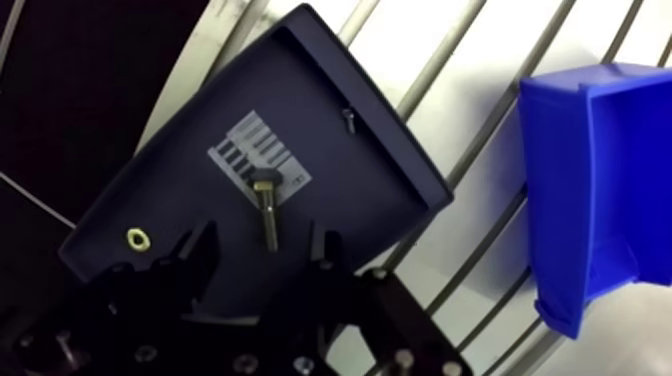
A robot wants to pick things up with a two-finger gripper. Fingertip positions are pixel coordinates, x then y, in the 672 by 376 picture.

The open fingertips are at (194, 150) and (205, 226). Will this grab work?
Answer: No

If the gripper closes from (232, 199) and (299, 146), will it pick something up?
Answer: No

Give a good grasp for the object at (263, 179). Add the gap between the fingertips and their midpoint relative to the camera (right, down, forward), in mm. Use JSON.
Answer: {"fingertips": [[264, 148], [267, 201]], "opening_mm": 30, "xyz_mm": [-36, -12, 207]}

